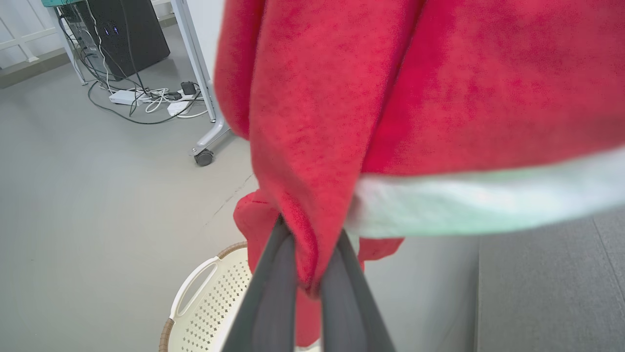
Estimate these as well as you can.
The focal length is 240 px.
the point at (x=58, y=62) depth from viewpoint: 178 cm
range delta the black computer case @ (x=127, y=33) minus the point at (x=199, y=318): 101 cm
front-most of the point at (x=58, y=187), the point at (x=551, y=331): the point at (x=551, y=331)
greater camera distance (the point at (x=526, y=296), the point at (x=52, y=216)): the point at (x=52, y=216)
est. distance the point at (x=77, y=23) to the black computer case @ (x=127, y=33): 25 cm
